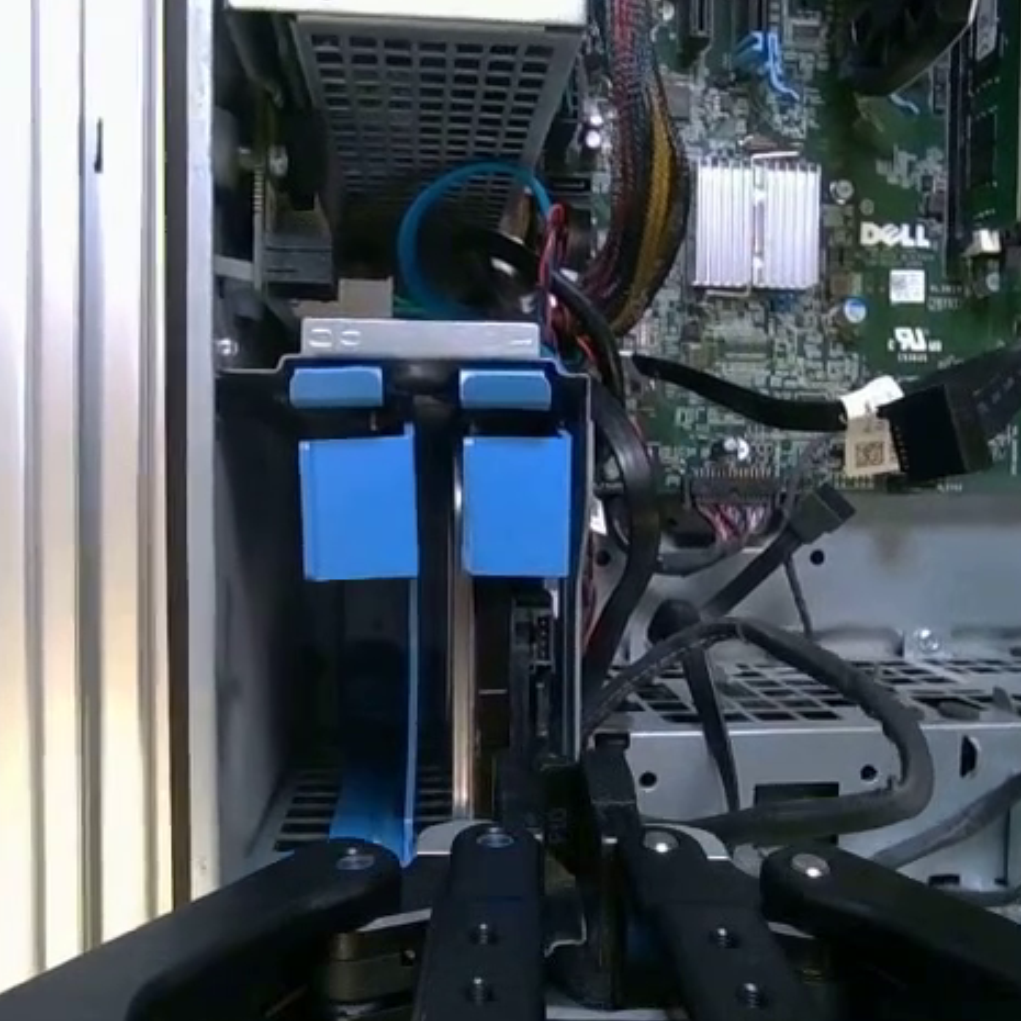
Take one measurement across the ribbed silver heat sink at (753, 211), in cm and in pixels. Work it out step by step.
Real span: about 4.4 cm
Edge pixels: (753, 159), (753, 288)
Span in the image = 288 - 159 = 129 px
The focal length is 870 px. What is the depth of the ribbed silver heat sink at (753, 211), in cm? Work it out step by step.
Distance from the camera = focal length * real span / span in the image = 870 * 4.4 / 129 = 29.7 cm
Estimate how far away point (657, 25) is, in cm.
29.5
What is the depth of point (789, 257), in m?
0.30
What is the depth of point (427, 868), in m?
0.12
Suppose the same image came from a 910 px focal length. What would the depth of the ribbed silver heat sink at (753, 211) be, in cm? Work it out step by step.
Distance from the camera = focal length * real span / span in the image = 910 * 4.4 / 129 = 31.0 cm
